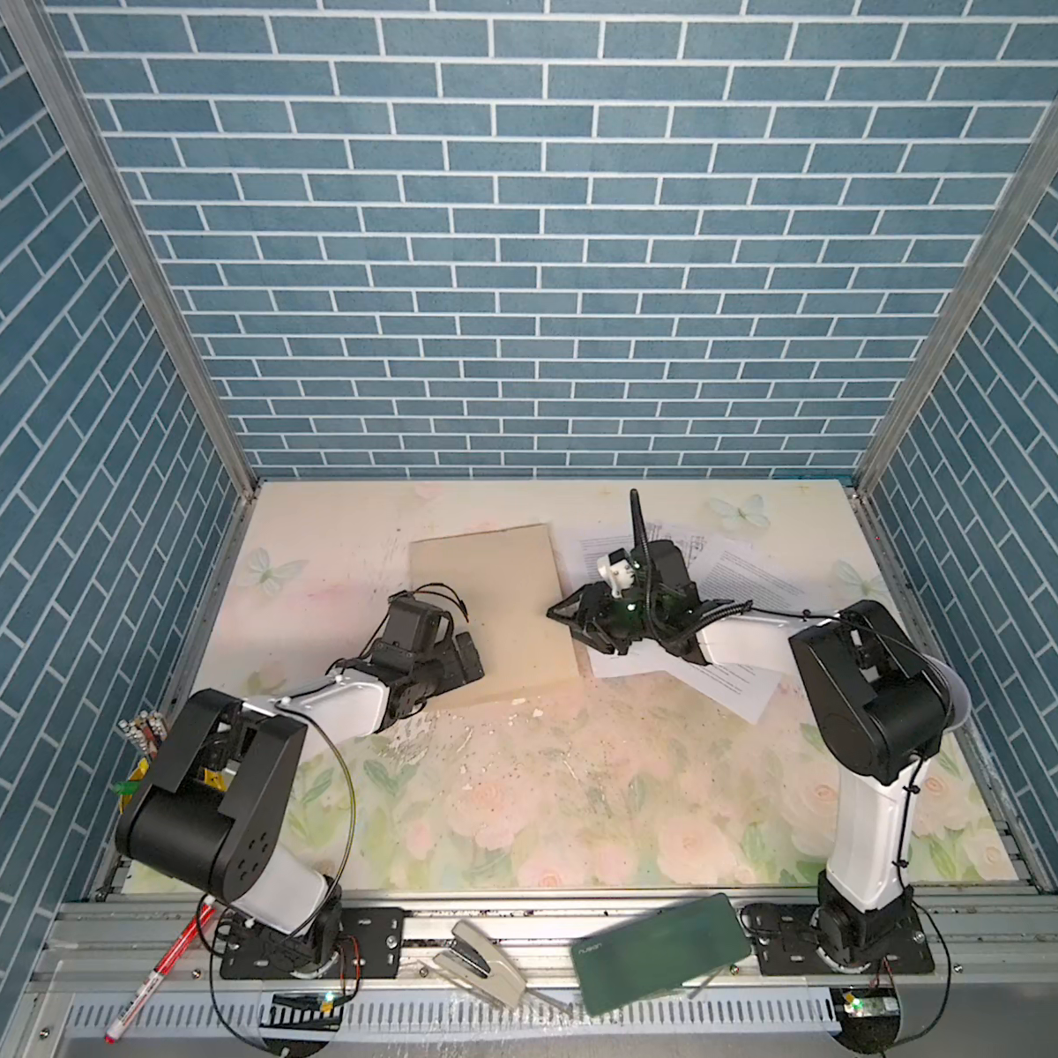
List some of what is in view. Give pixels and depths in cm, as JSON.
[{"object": "green notebook", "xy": [637, 959], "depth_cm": 73.8}, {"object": "grey stapler", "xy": [473, 957], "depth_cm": 72.4}]
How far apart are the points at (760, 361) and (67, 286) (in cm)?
99.4
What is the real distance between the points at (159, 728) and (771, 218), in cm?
102.0
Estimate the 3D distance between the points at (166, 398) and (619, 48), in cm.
80.3
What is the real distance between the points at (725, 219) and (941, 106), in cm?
27.3
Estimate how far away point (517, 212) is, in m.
0.891
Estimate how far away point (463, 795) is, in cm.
86.5
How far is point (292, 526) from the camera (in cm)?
118.1
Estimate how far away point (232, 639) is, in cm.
103.3
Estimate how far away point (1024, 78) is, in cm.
78.0
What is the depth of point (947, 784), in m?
0.883
